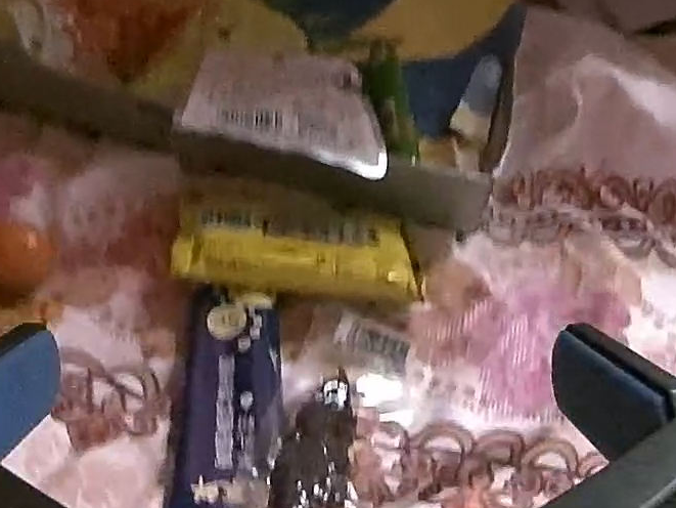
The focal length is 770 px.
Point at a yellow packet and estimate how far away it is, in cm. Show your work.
Location: (291, 249)
Endpoints: (179, 232), (414, 266)
Size in pixels = sqrt((414 - 179)**2 + (266 - 232)**2) = 237 px
Real size ~ 10.4 cm
Distance = focal length * real size / size in pixels = 770 * 10.4 / 237 = 33.8 cm
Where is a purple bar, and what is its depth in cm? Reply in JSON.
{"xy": [223, 401], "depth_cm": 27.1}
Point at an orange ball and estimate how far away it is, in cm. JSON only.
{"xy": [12, 254], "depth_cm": 30.4}
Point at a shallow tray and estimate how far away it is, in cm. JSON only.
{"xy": [52, 78], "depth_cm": 38.6}
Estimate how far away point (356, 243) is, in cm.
34.0
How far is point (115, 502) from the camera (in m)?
0.23
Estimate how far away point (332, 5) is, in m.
0.55
